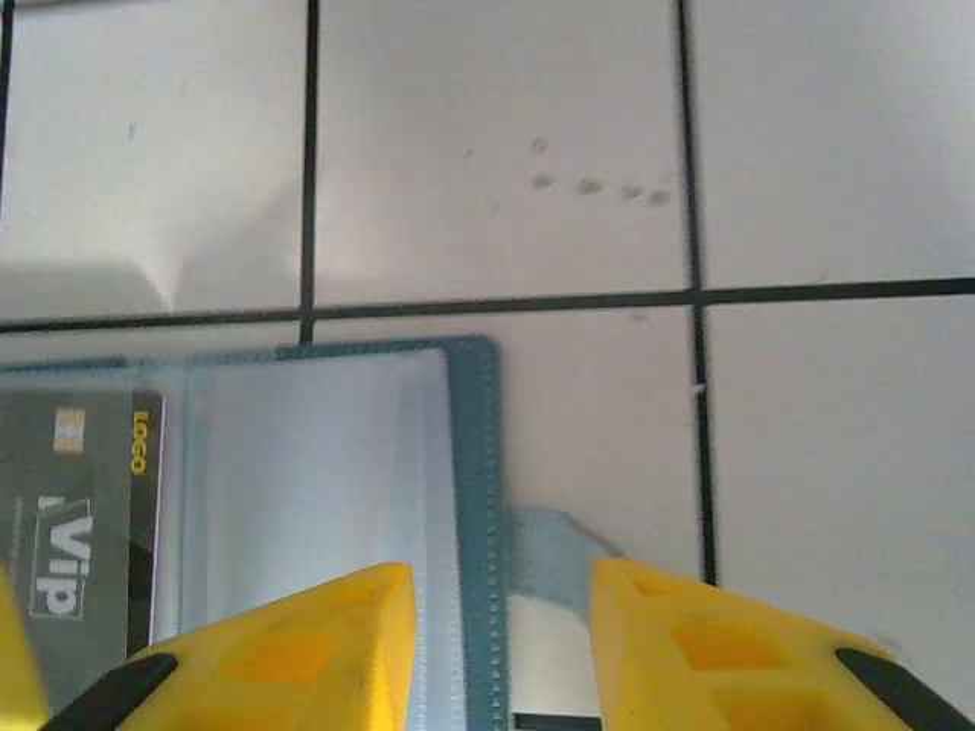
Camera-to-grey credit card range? Approximately 155 mm.
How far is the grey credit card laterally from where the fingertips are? Looks like 108 mm to the left.
